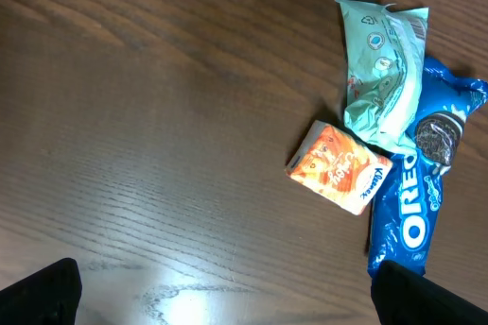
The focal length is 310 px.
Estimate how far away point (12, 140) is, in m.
0.25
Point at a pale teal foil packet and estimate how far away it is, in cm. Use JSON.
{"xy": [385, 32], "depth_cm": 22.8}
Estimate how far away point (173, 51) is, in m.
0.25
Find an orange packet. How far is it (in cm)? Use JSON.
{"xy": [334, 166], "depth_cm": 24.7}
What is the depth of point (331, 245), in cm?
29.1
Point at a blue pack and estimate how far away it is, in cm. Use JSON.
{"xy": [408, 199], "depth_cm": 26.1}
